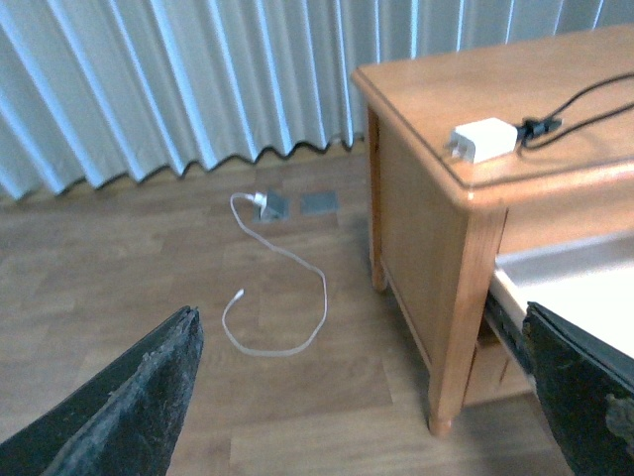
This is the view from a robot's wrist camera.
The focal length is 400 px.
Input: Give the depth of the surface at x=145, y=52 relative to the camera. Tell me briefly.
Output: Looks like 1.27 m.
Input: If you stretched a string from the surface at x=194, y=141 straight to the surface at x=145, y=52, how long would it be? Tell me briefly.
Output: Close to 0.33 m.
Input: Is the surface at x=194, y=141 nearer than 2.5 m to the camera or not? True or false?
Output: true
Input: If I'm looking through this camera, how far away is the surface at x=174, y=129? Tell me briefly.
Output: About 1.45 m.
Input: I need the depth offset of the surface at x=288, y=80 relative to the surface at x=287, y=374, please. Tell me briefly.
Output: Something like 0.60 m.
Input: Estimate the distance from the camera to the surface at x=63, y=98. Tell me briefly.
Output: Close to 1.33 m.
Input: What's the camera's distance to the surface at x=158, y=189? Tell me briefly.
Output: Somewhere near 1.49 m.
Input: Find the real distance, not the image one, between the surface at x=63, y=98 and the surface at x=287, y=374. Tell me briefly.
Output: Roughly 1.21 m.
